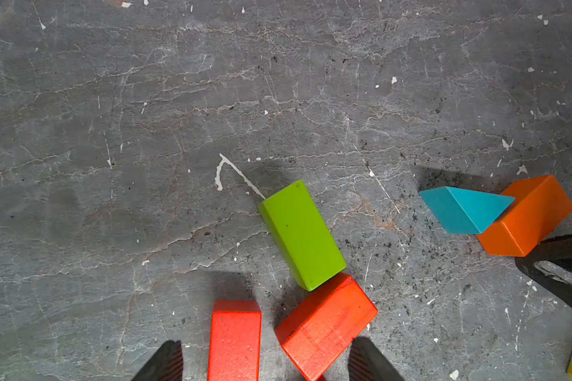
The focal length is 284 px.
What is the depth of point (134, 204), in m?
0.19
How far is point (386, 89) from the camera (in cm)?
23.2
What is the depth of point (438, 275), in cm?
21.9
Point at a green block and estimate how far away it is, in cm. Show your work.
Pixel: (300, 232)
Endpoints: (278, 191), (325, 281)
Size in the image = sqrt((325 - 278)^2 + (281 - 191)^2) = 102 px
Physical size: about 6.0 cm
Distance from the camera = focal length * physical size / size in the image = 284 * 6.0 / 102 = 16.7 cm
